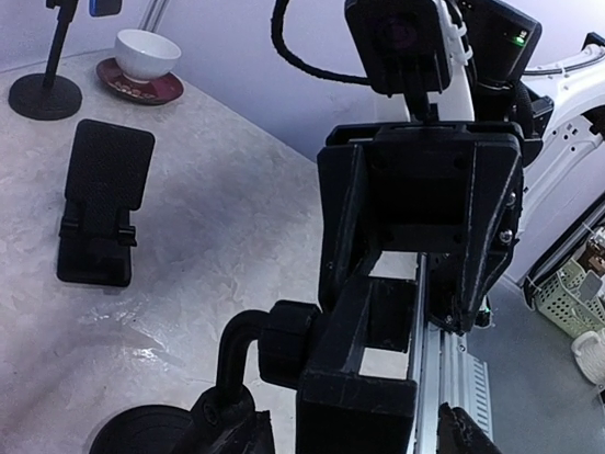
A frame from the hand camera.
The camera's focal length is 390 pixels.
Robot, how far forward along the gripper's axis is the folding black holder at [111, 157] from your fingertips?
203 mm
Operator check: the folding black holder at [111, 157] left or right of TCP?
left
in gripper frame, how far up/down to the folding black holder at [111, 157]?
up by 27 mm
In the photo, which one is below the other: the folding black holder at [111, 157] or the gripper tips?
the gripper tips
